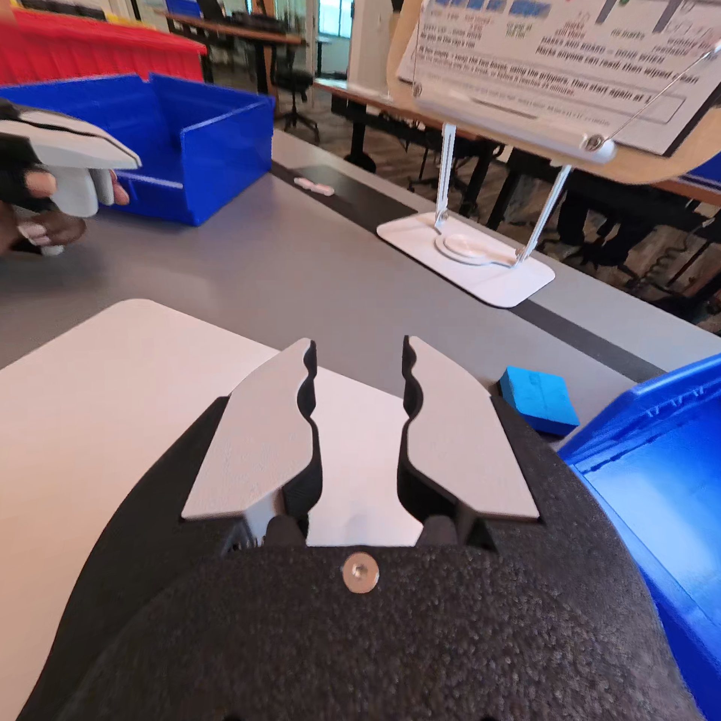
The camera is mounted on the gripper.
Question: How much deeper does the spot at (319, 220) sit in the image than the spot at (171, 205)? (Unit: cm) Reply in plain English.
Answer: 9.0 cm farther.

Question: Tell me the distance between the camera and the spot at (463, 174). (Unit: cm) Reply in plain English.
Answer: It's roughly 328.5 cm from the lens.

Question: camera to the spot at (488, 460) distance pls
(Unit: cm) Reply in plain English.
Answer: It's roughly 7.3 cm from the lens.

Question: Tell me the distance from the viewpoint to the spot at (325, 275). (Unit: cm) Reply in plain English.
Answer: The camera is 34.8 cm from the spot at (325, 275).

